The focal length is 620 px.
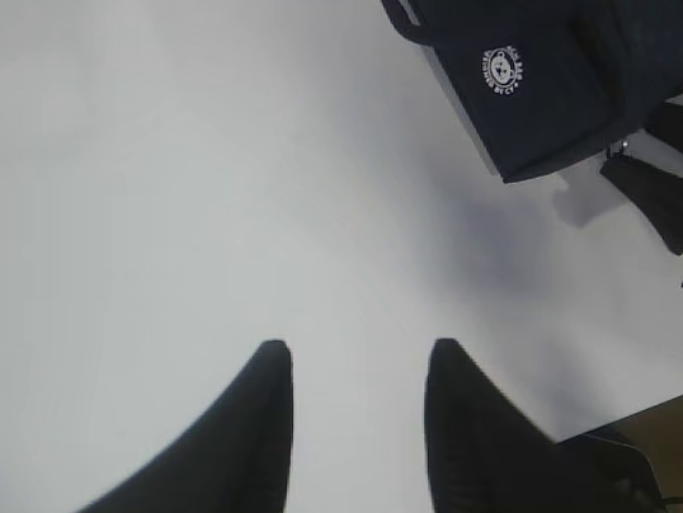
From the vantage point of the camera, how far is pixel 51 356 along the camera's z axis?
440mm

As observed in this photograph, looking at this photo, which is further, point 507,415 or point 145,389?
point 145,389

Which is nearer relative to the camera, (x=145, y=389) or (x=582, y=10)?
(x=582, y=10)

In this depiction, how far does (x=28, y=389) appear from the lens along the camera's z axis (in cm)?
43.7

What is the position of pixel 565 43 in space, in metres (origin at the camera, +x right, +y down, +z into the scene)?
(0.128, -0.122, 0.351)

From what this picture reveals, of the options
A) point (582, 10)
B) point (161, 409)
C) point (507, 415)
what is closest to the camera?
point (507, 415)

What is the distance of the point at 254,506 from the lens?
0.281ft

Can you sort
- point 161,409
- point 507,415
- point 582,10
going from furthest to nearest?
1. point 161,409
2. point 582,10
3. point 507,415

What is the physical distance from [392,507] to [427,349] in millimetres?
111

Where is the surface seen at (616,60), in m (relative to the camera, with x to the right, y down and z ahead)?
(0.147, -0.105, 0.329)

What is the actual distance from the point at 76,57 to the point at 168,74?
0.219ft

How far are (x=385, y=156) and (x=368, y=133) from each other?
0.86 inches

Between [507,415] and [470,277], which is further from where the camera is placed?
[470,277]

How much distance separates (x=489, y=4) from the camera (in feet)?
1.303

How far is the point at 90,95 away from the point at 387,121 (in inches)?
8.75

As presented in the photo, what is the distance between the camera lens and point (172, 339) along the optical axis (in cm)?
44.9

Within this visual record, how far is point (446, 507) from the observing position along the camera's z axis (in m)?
0.107

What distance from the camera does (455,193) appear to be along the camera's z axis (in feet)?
1.566

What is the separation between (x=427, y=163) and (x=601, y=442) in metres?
0.245

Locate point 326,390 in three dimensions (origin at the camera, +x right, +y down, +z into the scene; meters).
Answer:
(-0.010, 0.096, 0.455)

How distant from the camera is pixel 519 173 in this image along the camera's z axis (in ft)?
1.498

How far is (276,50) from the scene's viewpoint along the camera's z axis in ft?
1.563

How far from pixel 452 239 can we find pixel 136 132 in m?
0.249
